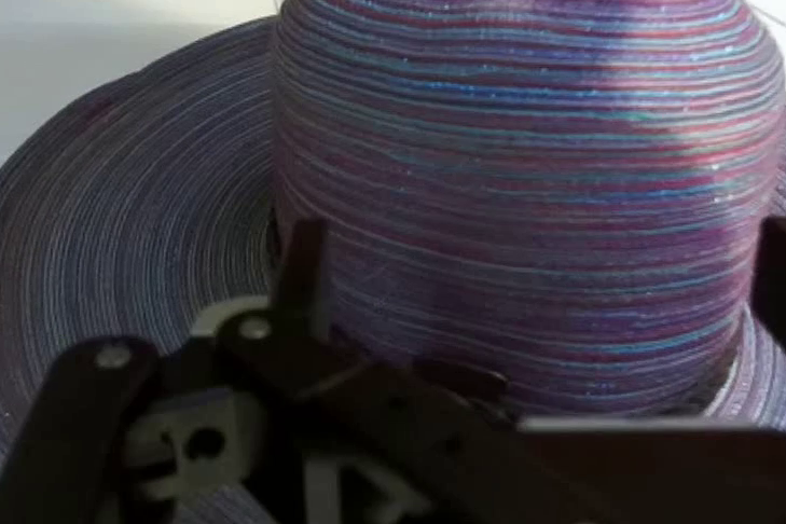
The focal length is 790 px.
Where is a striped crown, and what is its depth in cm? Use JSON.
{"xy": [529, 81], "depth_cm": 19.7}
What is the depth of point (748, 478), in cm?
8.7
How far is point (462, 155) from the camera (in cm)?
20.0
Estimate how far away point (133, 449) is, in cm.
9.7
